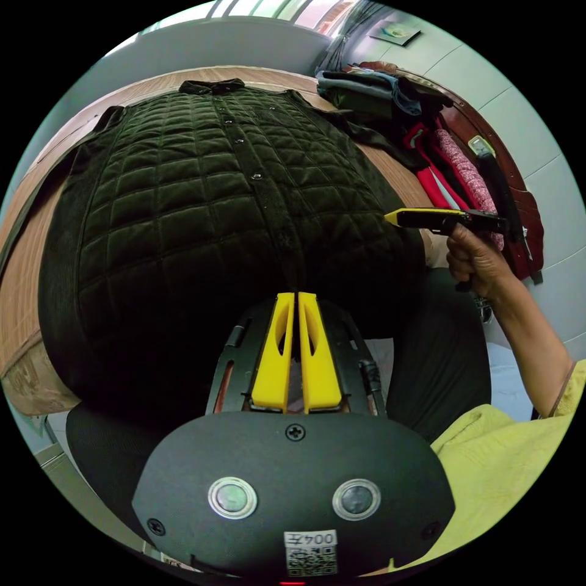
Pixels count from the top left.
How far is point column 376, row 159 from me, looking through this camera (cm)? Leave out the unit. 36.3
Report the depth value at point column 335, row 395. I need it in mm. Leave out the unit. 62
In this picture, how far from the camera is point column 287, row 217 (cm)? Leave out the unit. 17.5
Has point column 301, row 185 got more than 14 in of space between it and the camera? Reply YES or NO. NO
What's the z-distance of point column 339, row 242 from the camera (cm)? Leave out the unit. 20.4
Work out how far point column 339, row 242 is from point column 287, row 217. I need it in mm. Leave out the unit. 72
